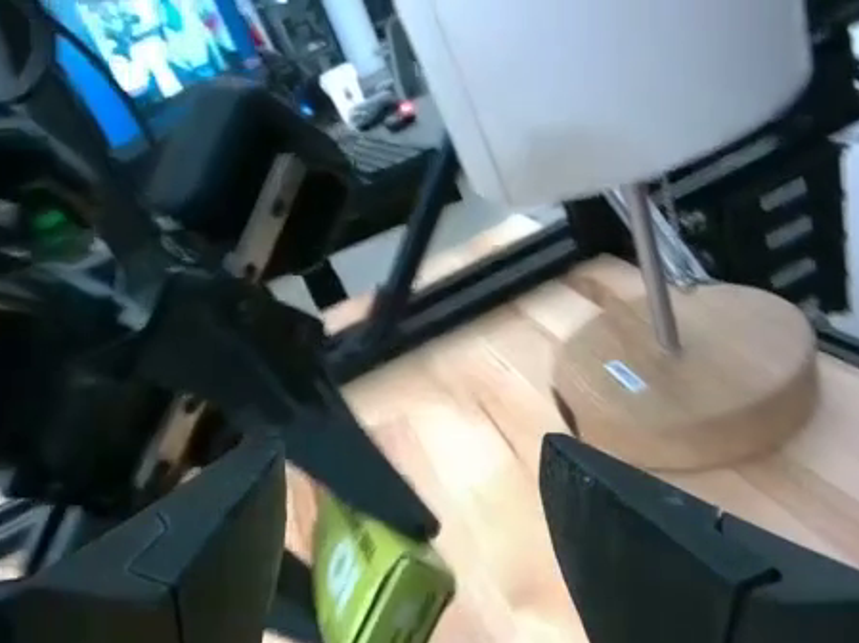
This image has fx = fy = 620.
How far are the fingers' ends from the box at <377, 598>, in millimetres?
29
